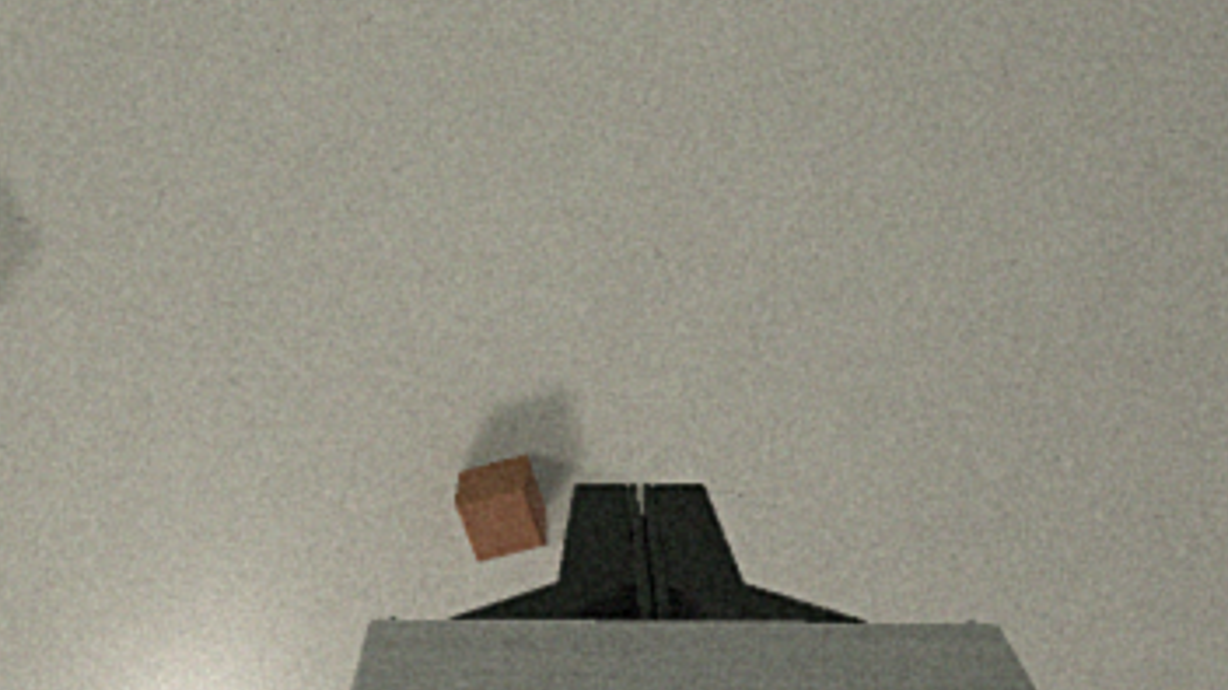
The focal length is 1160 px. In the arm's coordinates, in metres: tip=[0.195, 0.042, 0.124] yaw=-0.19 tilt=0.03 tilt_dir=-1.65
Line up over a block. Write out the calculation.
Block: pixel (502, 509)
Going straight down, the gripper lands at: (608, 271)
Gap right in the image ≈ -0.023 m
Gap up in the image ≈ -0.051 m
Image right, in the arm's axes = (cos(yaw), sin(yaw)) = (cos(-0.19), sin(-0.19)) = (0.982, -0.189)
Image up, in the arm's axes = (-sin(yaw), cos(yaw)) = (0.189, 0.982)
Move = gap right × image right + gap up × image up = -0.023 × (0.982, -0.189) + (-0.051) × (0.189, 0.982) = (-0.032, -0.046) m
New position = tip + move = (0.195, 0.042) + (-0.032, -0.046) = (0.163, -0.004) m
Distance to move = √((-0.032)² + (-0.046)²) = 0.056 m
Lined up before moving (within 0.02 m)? 0.056 ≥ 0.02, so no
